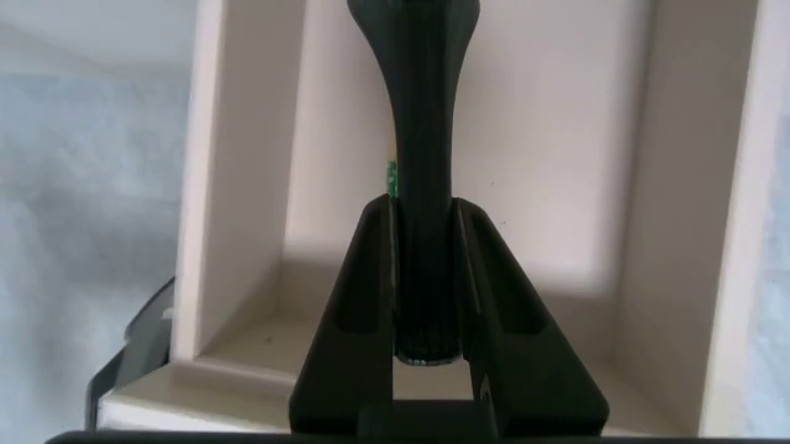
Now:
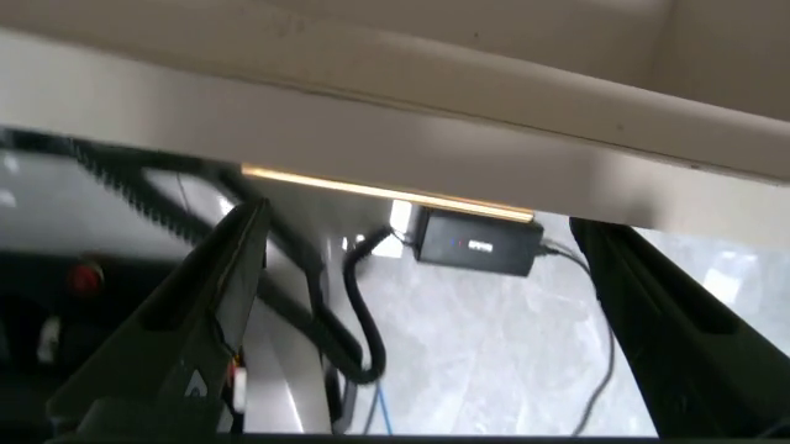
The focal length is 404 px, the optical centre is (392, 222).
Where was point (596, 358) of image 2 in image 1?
out of view
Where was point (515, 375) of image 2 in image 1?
out of view
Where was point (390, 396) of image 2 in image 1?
out of view
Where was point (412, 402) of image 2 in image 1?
out of view
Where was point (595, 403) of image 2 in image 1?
out of view
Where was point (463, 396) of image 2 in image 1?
out of view
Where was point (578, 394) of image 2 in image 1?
out of view
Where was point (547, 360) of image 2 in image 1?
out of view
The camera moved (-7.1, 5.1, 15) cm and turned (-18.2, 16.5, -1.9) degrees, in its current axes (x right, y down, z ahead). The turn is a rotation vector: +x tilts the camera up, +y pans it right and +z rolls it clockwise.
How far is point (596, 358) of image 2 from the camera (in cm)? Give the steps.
Match in image 1: out of view, so can't triangulate
Depth ≈ 85.3 cm
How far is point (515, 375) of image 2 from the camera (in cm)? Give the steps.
Match in image 1: out of view, so can't triangulate
Depth ≈ 85.1 cm
